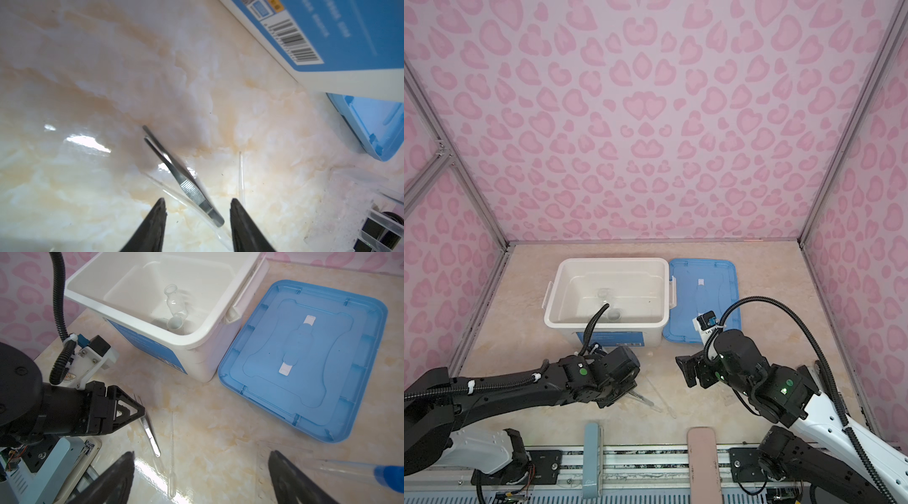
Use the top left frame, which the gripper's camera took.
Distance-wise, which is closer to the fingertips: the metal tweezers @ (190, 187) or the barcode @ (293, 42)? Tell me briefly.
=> That would be the metal tweezers.
